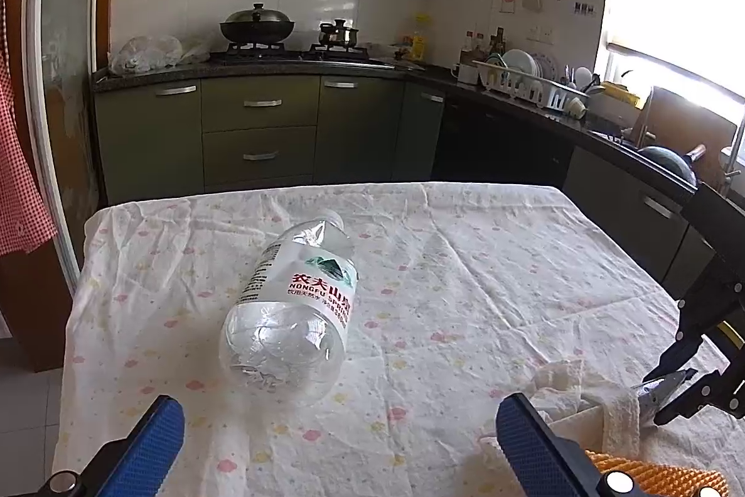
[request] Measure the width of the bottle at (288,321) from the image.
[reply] 0.060 metres
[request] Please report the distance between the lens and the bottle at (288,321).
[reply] 0.191 metres
